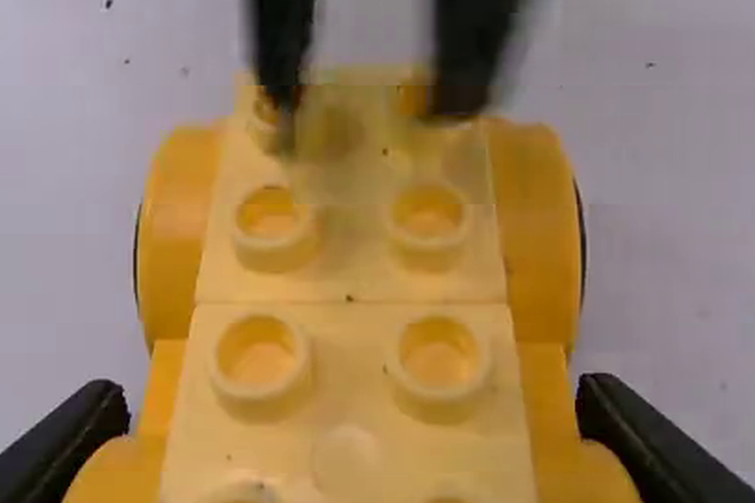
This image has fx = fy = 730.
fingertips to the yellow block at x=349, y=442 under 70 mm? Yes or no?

Yes.

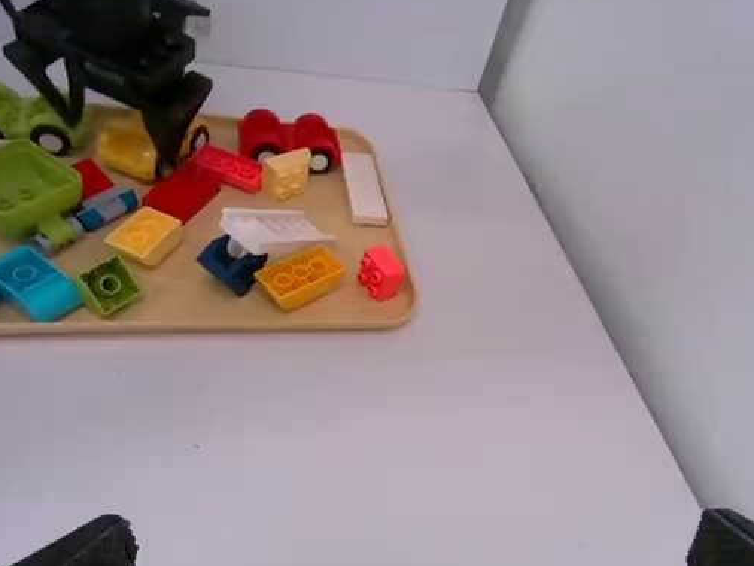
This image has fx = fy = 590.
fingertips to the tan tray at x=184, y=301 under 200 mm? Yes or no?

No.

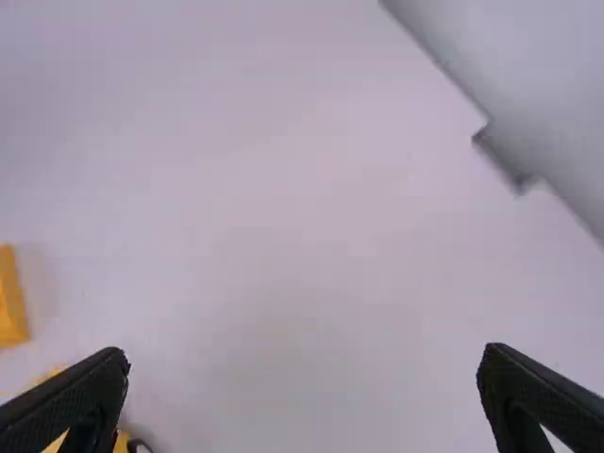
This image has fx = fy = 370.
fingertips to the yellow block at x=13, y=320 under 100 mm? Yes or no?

No.

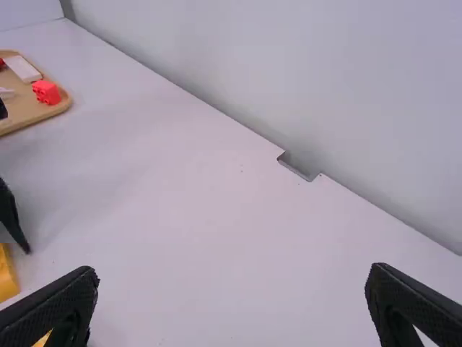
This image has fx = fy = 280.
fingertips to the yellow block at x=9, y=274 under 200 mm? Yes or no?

No.

